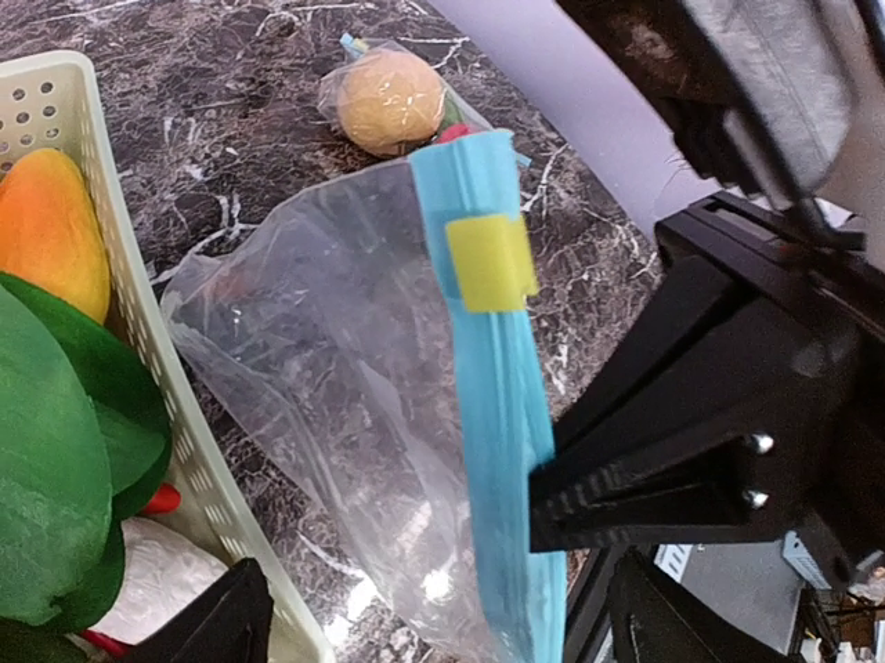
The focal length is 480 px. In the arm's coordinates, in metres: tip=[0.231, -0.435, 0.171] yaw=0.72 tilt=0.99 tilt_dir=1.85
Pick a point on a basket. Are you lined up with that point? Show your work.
Basket: at (50, 104)
Going straight down, the gripper lands at: (274, 554)
Gap right in the picture: about -0.164 m
Gap up in the picture: about 0.182 m
Picture right, in the arm's axes = (cos(yaw), sin(yaw)) = (cos(0.72), sin(0.72)) = (0.752, 0.659)
Picture up, in the arm's axes = (-sin(yaw), cos(yaw)) = (-0.659, 0.752)
Move = gap right * picture right + gap up * picture up = -0.164 * (0.752, 0.659) + 0.182 * (-0.659, 0.752) = (-0.243, 0.029) m
New position = tip + move = (0.231, -0.435) + (-0.243, 0.029) = (-0.012, -0.406) m
Length of the move = sqrt((-0.243)^2 + 0.029^2) = 0.245 m
Lined up (within 0.02 m)? 0.245 >= 0.02, so no
